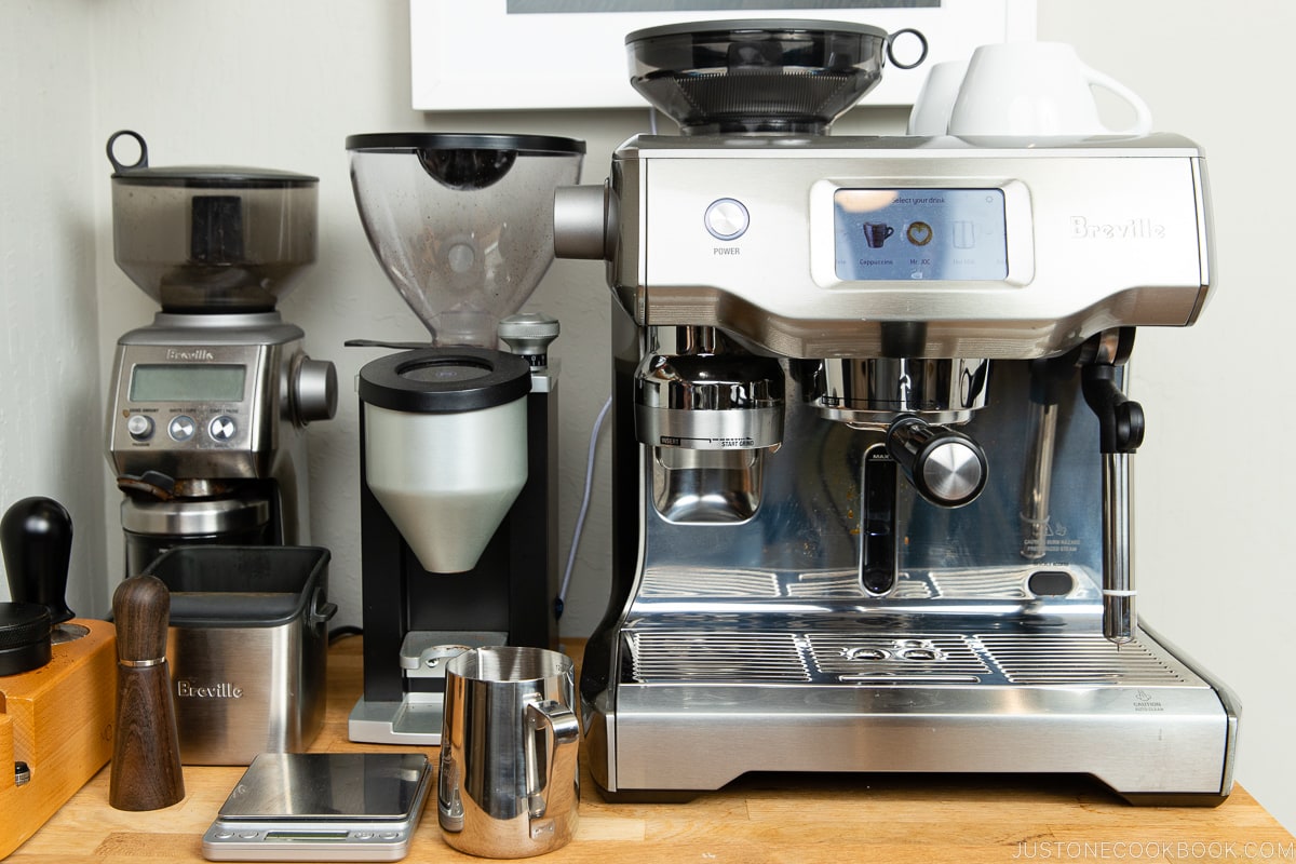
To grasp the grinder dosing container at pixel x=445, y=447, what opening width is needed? approximately 9.7 cm
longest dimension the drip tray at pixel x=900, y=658 approximately 35.1 cm
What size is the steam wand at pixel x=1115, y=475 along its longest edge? approximately 18.1 cm
